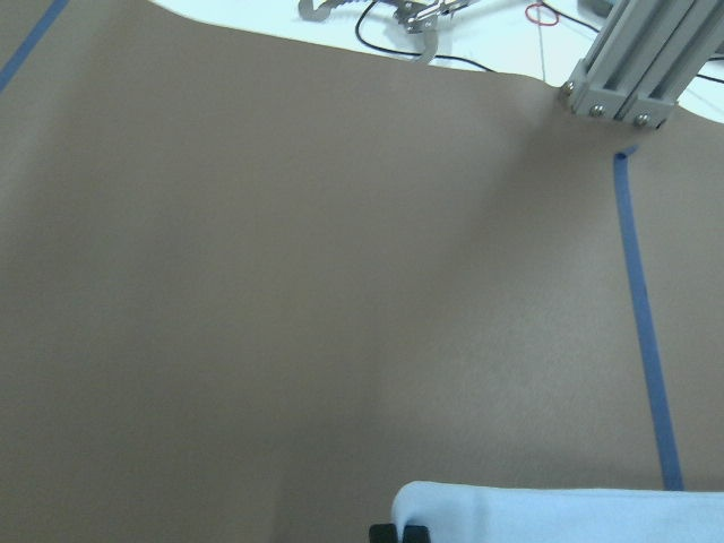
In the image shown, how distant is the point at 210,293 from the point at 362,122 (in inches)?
6.08

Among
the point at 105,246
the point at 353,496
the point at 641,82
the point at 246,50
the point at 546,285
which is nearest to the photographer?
the point at 353,496

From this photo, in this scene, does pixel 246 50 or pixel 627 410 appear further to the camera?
pixel 246 50

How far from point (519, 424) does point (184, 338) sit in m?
0.165

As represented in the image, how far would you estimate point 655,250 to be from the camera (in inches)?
12.51

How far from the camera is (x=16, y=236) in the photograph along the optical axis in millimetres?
270

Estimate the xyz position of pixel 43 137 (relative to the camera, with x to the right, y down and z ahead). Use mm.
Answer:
(-186, -80, 306)

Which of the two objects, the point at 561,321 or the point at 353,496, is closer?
the point at 353,496

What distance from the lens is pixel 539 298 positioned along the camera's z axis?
28.9 cm

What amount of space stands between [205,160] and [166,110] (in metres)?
0.049

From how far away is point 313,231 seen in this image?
295 mm

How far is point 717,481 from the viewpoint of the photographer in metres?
0.246

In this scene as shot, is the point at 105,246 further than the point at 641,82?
No

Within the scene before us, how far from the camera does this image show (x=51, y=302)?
25.4cm

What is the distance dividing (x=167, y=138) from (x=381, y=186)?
13.2 centimetres

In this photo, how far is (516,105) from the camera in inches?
14.63

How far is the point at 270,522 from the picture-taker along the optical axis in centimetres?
21.5

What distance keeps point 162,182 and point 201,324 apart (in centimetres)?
9.4

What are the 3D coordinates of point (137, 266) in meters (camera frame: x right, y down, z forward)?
(-0.115, -0.004, 0.270)

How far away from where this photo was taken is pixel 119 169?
30.1 cm

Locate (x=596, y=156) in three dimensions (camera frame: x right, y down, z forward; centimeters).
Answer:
(15.7, -7.9, 35.4)

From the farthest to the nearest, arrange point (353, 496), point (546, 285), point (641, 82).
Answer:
point (641, 82) > point (546, 285) > point (353, 496)

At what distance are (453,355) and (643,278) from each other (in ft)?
0.427
